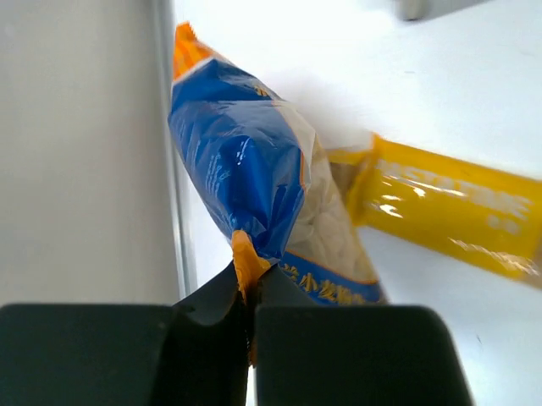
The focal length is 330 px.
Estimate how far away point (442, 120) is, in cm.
31.0
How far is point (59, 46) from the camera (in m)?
0.36
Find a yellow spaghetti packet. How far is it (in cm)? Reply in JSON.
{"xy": [469, 211], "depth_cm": 27.8}
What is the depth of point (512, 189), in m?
0.27
